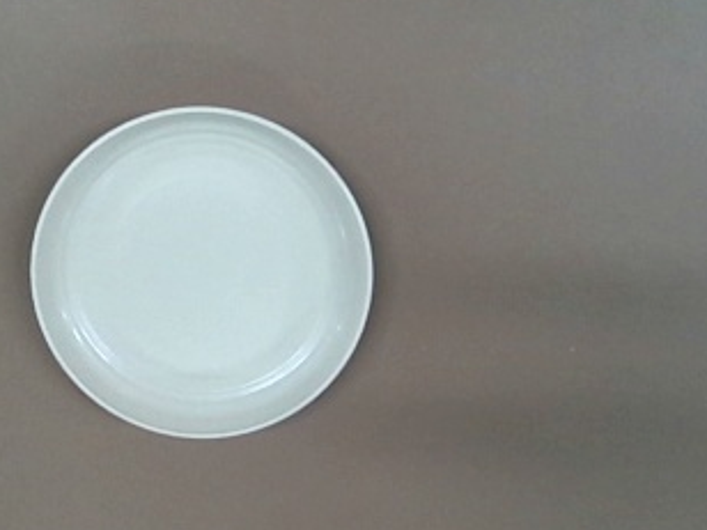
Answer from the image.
Distance of the surface at (104, 1) from the lens? Answer in inches. Digits only.
Answer: 19.4
How far away from the viewer does the surface at (448, 359) sit? Answer in inches. Digits only.
Answer: 22.2
Depth reading at the surface at (138, 499)? Answer in inches. Digits only.
Answer: 22.1
I'd like the distance from the camera to the surface at (255, 382). Answer in inches. Digits only.
Answer: 21.5
Find the distance between the surface at (216, 528) and the camera. Answer in inches. Digits only.
Answer: 22.5
So how far away from us is the surface at (65, 154) in this picture? Answer in inches. Digits only.
Answer: 20.1
Estimate, in the real 3D scene, the distance from the surface at (65, 154) to the surface at (138, 499). Answer in inches. Digits only.
Answer: 8.9
